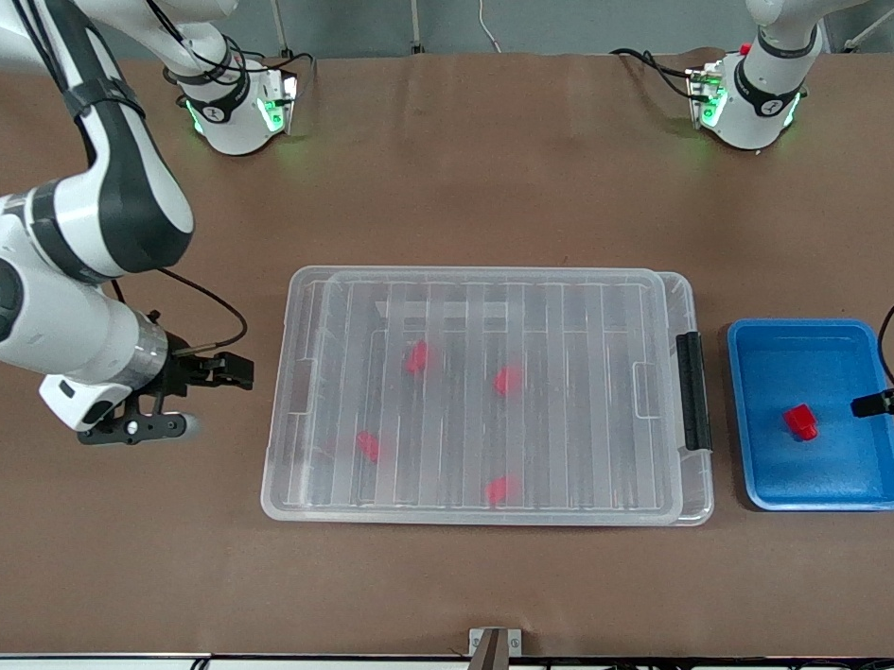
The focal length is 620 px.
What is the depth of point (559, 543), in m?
1.017
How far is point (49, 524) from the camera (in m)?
1.040
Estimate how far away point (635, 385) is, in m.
0.931
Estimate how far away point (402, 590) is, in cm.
99.6
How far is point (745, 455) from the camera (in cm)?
104.1
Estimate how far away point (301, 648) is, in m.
0.971
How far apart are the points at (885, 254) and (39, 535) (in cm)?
159.2
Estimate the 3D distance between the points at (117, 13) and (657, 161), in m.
0.988
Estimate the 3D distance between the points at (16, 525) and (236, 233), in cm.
62.7
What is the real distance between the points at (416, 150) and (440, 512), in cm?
76.8
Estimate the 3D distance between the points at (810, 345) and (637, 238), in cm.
37.0
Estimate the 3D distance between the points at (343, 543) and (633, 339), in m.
0.574
